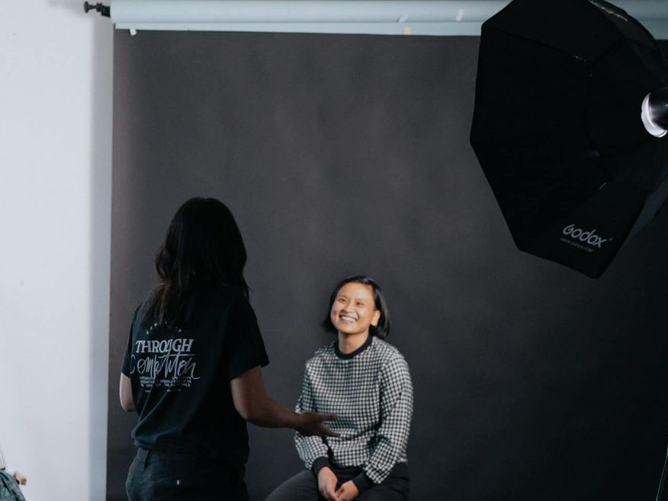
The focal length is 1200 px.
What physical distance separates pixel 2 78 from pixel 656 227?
2.64 metres

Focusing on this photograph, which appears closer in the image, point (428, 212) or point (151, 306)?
point (151, 306)

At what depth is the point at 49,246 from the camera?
484cm

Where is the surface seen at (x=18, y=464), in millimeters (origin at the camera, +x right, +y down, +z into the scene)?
(-1277, 868, 4831)

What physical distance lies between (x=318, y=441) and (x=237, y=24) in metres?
1.70

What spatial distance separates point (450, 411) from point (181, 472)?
2.19 metres

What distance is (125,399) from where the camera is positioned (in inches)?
112

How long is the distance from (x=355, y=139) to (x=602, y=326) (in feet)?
3.89

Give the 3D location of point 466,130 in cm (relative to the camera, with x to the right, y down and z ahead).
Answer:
(51, -46, 464)

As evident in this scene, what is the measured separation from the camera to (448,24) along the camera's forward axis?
15.2 ft

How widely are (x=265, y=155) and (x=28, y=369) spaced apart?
1.29 m

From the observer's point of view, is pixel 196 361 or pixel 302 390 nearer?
pixel 196 361

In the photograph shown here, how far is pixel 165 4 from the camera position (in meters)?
4.68

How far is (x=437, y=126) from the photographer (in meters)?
4.67

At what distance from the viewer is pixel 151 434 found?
8.60 ft

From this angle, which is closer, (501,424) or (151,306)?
(151,306)

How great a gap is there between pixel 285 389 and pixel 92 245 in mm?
971

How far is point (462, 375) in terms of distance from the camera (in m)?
4.60

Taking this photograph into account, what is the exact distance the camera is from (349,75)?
4709mm

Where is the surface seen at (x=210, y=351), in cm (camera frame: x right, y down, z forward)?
(-27, 22, 259)

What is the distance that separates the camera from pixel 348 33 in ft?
15.4
